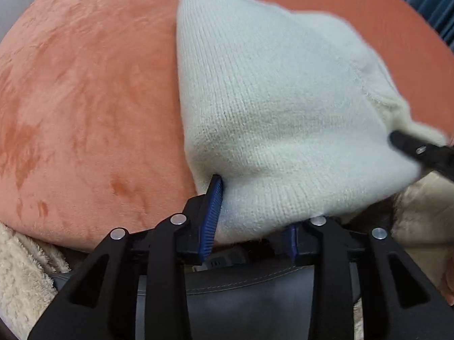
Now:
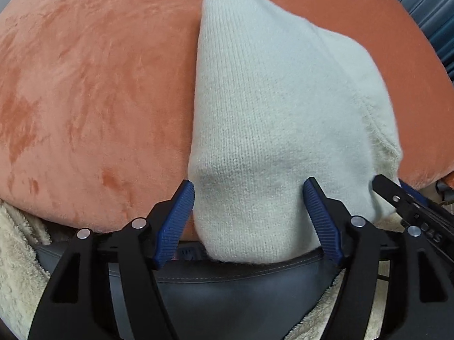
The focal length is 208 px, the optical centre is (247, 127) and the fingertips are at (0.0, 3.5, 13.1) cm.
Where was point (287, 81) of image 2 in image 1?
[267, 54]
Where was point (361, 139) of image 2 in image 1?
[359, 101]
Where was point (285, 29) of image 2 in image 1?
[258, 14]
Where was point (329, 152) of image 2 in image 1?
[327, 113]
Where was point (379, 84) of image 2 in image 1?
[364, 49]
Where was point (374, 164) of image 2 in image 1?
[383, 124]
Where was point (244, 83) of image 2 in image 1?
[224, 62]
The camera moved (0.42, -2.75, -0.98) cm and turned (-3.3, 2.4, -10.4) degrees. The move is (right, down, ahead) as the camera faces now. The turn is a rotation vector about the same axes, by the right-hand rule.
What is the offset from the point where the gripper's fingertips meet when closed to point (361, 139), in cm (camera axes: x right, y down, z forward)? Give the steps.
In image 1: (359, 101)
Lens distortion: large, but it has little effect on this depth
With the camera's turn undone = (359, 101) rotated by (3.3, -2.4, 10.4) degrees = (353, 109)
Parallax in y = 109 - 139 = -30 px
Pixels from centre = 109 - 127 = -18 px
Depth = (focal length × move down - pixels from centre × move ahead) / parallax = (208 × (-2.75) - (-18) × (-0.98)) / (-30) = (-572 - 17.64) / (-30) = -589.64 / (-30) = 19.7 cm
Right of the camera ≈ 12.0 cm
Down from the camera ≈ 1.3 cm
Offset = (right, down, depth) - fingertips = (12.0, 1.3, 19.7) - (0.0, 3.5, 13.1) = (12.0, -2.2, 6.6) cm
Between the fingers? no
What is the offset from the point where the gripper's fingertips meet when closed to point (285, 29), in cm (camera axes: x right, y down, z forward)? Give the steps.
In image 1: (258, 14)
Lens distortion: too large to triangulate
Depth ≈ 19.1 cm
Right of the camera ≈ 3.8 cm
Down from the camera ≈ -9.9 cm
Offset = (right, down, depth) - fingertips = (3.8, -9.9, 19.1) - (0.0, 3.5, 13.1) = (3.8, -13.4, 6.0) cm
Between the fingers? no
